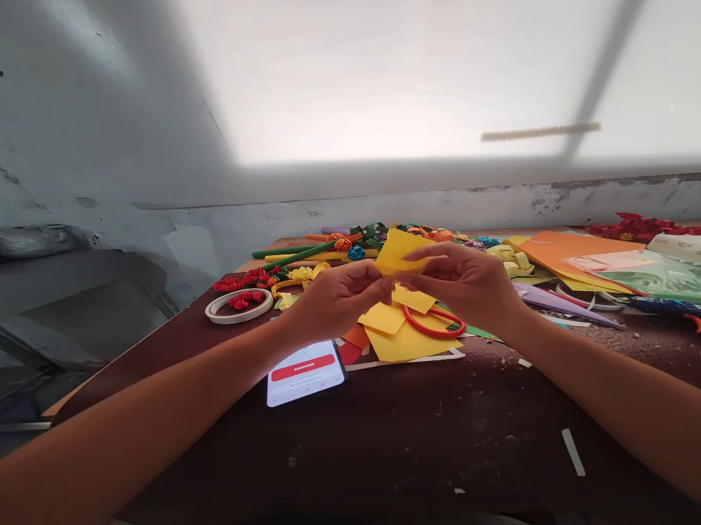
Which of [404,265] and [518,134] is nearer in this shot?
[404,265]

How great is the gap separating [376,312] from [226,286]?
275 millimetres

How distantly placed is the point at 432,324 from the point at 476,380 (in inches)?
3.57

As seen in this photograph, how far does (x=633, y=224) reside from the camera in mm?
478

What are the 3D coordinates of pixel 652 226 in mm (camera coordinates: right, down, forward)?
(741, -119, 456)

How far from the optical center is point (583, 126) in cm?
48.4

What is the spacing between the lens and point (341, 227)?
2.422ft

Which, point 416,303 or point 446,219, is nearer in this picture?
point 416,303

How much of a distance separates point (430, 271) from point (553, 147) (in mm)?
674

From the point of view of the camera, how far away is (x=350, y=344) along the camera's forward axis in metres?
0.28

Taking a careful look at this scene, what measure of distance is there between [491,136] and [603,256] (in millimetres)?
463

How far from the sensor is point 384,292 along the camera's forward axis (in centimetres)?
22.4

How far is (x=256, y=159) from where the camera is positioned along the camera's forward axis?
653 millimetres

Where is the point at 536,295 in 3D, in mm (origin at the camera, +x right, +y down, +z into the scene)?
(275, 64, 301)

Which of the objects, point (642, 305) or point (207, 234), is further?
point (207, 234)

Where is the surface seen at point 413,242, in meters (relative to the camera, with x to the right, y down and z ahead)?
(0.062, -0.026, 0.218)

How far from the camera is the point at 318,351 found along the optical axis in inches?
10.48

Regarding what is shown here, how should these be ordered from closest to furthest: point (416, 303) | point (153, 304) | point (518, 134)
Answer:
point (416, 303) < point (518, 134) < point (153, 304)

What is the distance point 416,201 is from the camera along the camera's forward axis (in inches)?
27.03

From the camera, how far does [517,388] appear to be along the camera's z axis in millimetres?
197

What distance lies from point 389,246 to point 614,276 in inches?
16.46

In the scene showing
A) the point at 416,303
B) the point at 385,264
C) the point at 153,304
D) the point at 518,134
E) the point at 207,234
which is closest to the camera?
the point at 385,264

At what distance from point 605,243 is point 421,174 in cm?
51.3
